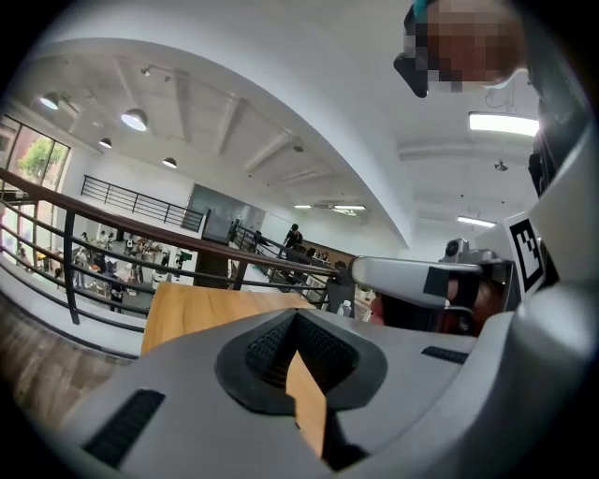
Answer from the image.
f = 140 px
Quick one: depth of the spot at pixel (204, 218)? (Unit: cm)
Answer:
505cm
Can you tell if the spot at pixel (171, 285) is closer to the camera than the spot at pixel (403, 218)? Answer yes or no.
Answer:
yes
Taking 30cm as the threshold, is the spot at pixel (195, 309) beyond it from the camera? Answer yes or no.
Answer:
yes
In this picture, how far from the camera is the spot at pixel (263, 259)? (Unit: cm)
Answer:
106cm
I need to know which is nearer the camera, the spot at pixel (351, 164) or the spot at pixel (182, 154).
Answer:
the spot at pixel (351, 164)
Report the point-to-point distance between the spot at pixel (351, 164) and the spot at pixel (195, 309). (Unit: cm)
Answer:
173cm
